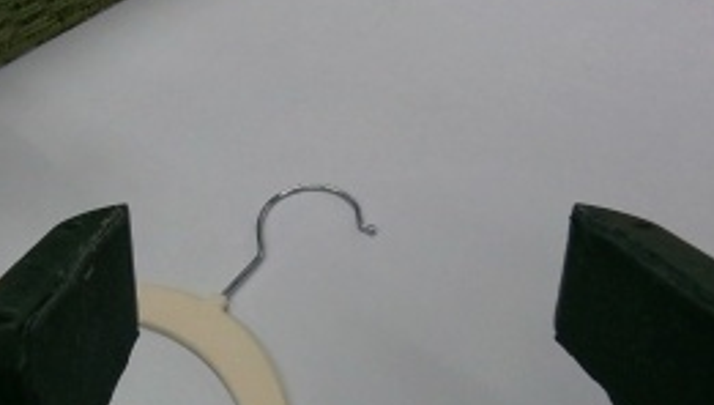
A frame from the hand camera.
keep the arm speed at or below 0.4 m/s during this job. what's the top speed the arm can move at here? the arm can go up to 0.4 m/s.
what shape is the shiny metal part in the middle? a curved hook
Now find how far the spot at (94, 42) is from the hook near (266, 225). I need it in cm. 22.0 centimeters
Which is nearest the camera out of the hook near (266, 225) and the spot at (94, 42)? the hook near (266, 225)
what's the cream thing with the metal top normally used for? hanging up clothes
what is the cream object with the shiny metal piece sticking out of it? a clothes hanger
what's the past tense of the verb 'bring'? brought
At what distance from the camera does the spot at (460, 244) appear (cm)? 25.4 centimeters
